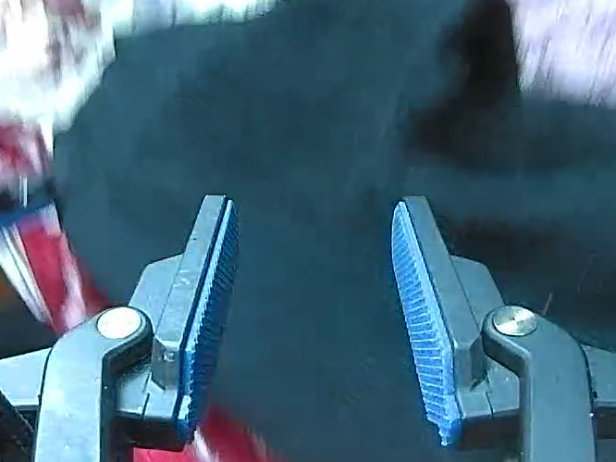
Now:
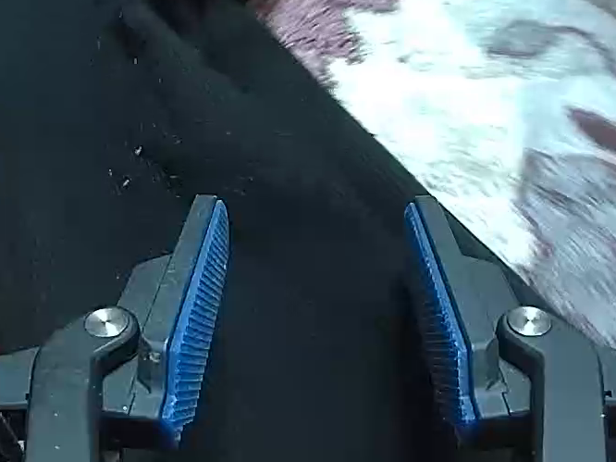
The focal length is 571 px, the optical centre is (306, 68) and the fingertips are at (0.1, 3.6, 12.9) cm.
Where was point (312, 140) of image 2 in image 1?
out of view
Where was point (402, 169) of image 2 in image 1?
out of view
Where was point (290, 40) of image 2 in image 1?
[596, 93]
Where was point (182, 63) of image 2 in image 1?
[517, 190]
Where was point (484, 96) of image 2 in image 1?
out of view
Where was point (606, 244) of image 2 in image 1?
out of view
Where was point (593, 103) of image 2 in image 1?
out of view
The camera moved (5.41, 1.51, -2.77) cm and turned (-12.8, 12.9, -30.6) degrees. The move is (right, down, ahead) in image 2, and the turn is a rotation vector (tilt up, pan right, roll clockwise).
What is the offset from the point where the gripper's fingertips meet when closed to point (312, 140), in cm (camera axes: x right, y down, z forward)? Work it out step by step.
Match in image 1: out of view, so can't triangulate
Estimated depth ≈ 15.9 cm
Right of the camera = (x - centre x) × depth / focal length = (312 - 306) × 15.9 / 571 = 0.2 cm
Down from the camera = (y - centre y) × depth / focal length = (140 - 68) × 15.9 / 571 = 2.0 cm
From the fingertips = (right, down, depth) - fingertips = (0.2, 2.0, 15.9) - (0.1, 3.6, 12.9) = (0.1, -1.6, 3.0) cm
Between the fingers? no
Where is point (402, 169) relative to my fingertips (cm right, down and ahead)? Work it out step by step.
Match in image 1: out of view, so can't triangulate
Estimated depth ≈ 15.4 cm
Right of the camera = (x - centre x) × depth / focal length = (402 - 306) × 15.4 / 571 = 2.6 cm
Down from the camera = (y - centre y) × depth / focal length = (169 - 68) × 15.4 / 571 = 2.7 cm
From the fingertips = (right, down, depth) - fingertips = (2.6, 2.7, 15.4) - (0.1, 3.6, 12.9) = (2.5, -0.9, 2.5) cm
Between the fingers? no
